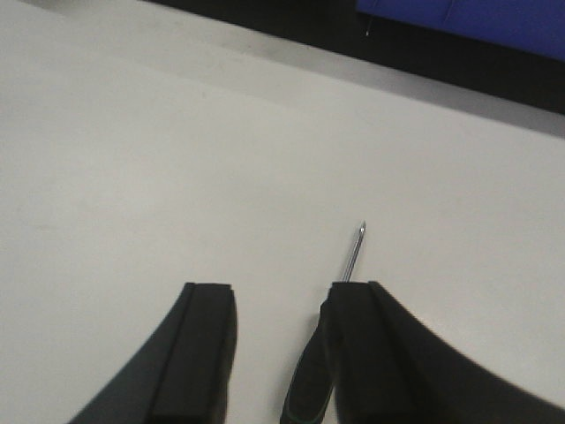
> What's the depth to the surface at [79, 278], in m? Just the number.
0.368
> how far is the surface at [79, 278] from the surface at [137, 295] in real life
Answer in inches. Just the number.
2.0
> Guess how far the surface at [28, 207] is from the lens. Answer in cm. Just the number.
40.8
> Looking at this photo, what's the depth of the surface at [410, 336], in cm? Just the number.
8.7
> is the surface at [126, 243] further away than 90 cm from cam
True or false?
False.
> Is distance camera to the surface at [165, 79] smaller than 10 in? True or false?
False.
